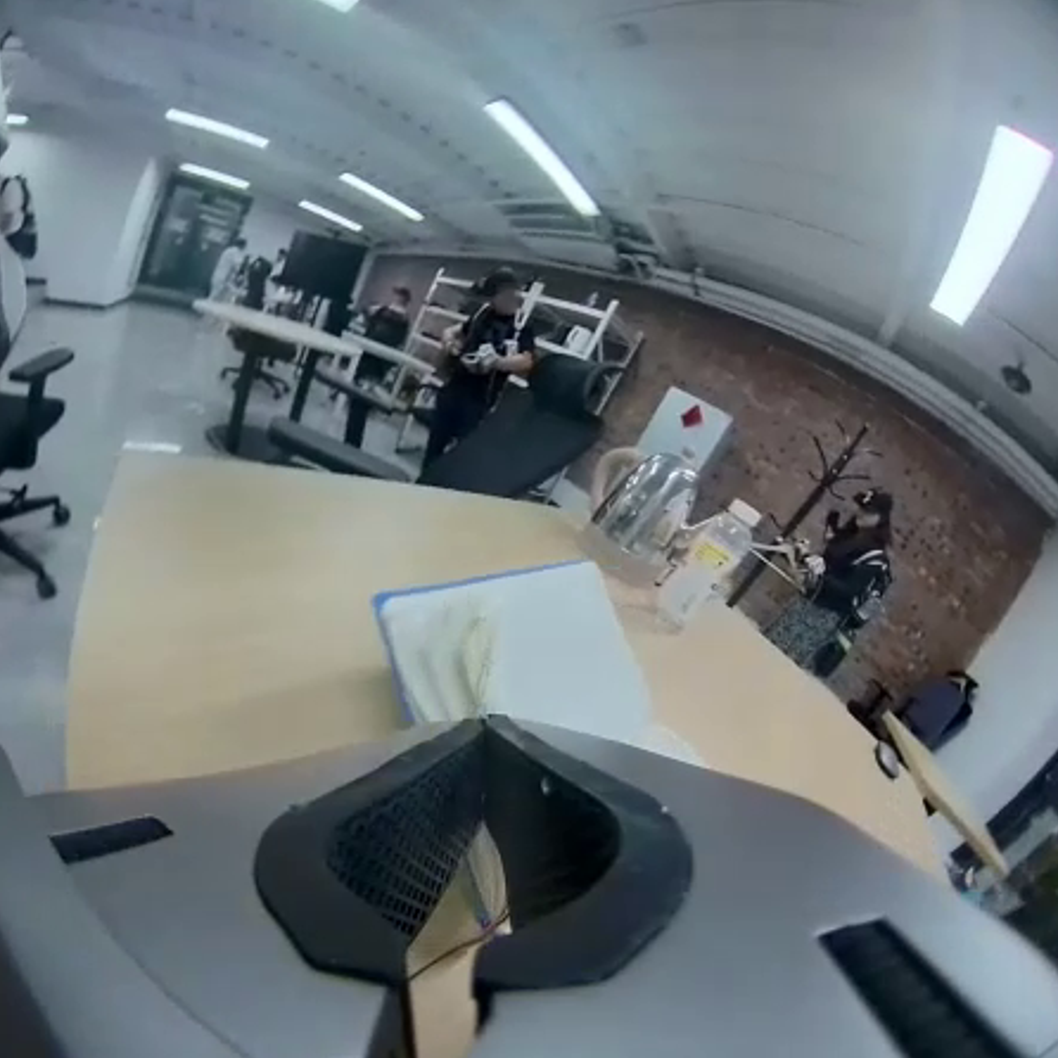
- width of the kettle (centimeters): 15
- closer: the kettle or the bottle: bottle
